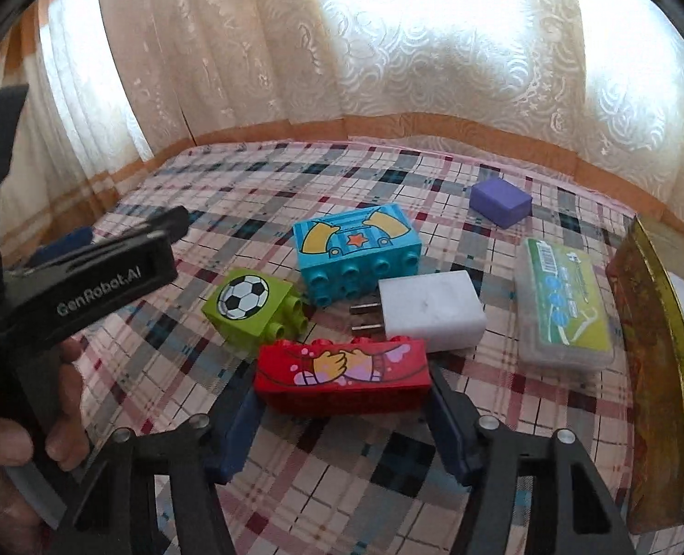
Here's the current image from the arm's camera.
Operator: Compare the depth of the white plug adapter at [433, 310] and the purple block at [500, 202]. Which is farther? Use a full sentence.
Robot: Out of the white plug adapter at [433, 310] and the purple block at [500, 202], the one further from the camera is the purple block.
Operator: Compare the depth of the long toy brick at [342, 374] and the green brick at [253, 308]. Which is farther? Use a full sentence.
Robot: Out of the long toy brick at [342, 374] and the green brick at [253, 308], the one further from the camera is the green brick.
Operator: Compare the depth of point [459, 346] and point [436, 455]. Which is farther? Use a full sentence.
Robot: Out of point [459, 346] and point [436, 455], the one further from the camera is point [459, 346].
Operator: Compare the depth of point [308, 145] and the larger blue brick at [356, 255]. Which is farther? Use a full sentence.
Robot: Out of point [308, 145] and the larger blue brick at [356, 255], the one further from the camera is point [308, 145].
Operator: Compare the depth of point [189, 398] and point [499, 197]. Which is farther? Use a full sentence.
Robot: Out of point [189, 398] and point [499, 197], the one further from the camera is point [499, 197].
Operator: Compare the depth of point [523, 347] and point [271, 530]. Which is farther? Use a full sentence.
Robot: Out of point [523, 347] and point [271, 530], the one further from the camera is point [523, 347].
